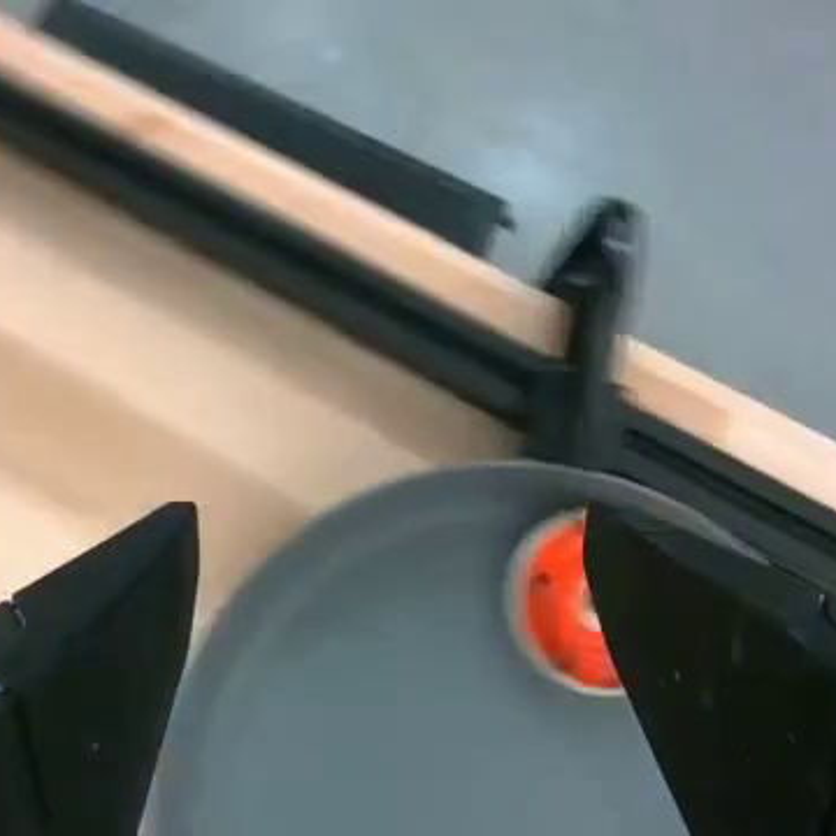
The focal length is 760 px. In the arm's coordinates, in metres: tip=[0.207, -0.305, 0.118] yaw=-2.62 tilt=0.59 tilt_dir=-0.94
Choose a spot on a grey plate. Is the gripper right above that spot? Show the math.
Grey plate: at (370, 721)
Going straight down, the gripper lands at: (402, 565)
Gap right in the picture ~ -0.011 m
Gap up in the picture ~ -0.045 m
Picture right, in the arm's axes = (cos(yaw), sin(yaw)) = (cos(-2.62), sin(-2.62)) = (-0.867, -0.498)
Picture up, in the arm's axes = (-sin(yaw), cos(yaw)) = (0.498, -0.867)
Move = gap right * picture right + gap up * picture up = -0.011 * (-0.867, -0.498) + (-0.045) * (0.498, -0.867) = (-0.013, 0.044) m
Goal = tip + move = (0.207, -0.305) + (-0.013, 0.044) = (0.194, -0.261) m
Distance to move = sqrt((-0.013)**2 + 0.044**2) = 0.046 m
Lined up (within 0.02 m)? 0.046 >= 0.02, so no
